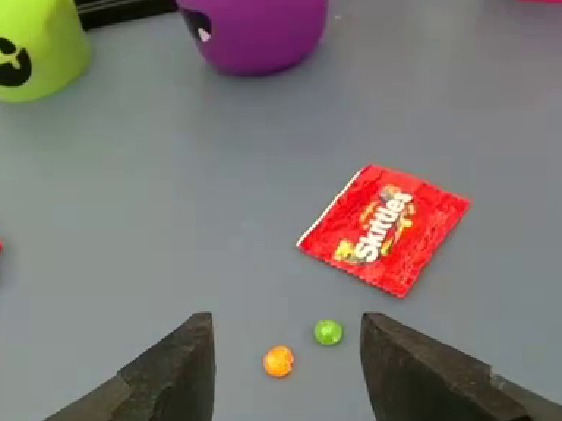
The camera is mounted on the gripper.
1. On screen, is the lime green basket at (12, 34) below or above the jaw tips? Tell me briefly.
In the frame, the lime green basket at (12, 34) is above the jaw tips.
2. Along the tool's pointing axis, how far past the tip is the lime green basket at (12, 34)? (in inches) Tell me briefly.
13.9 in from the fingertips.
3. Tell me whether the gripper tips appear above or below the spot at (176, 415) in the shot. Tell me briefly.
The gripper tips appear above the spot at (176, 415) in the shot.
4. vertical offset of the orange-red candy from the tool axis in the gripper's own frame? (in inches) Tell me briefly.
Around 3.1 in down, I think.
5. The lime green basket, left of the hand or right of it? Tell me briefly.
Left, no doubt.
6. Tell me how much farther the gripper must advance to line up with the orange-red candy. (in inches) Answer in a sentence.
I'd say 4.8 in.
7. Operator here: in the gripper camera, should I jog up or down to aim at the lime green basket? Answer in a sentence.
Nudge it up.
